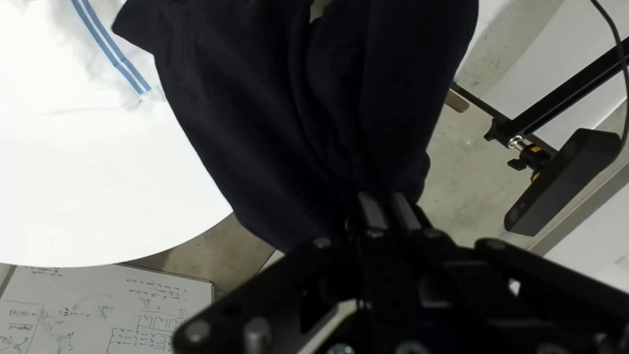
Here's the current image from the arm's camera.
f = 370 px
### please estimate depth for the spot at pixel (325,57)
0.5 feet

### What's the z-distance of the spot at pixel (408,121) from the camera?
0.5 feet

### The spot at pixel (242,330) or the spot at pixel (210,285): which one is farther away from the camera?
the spot at pixel (210,285)

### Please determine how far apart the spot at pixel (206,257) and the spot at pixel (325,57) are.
5.5 feet

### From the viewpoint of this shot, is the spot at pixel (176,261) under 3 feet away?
nope

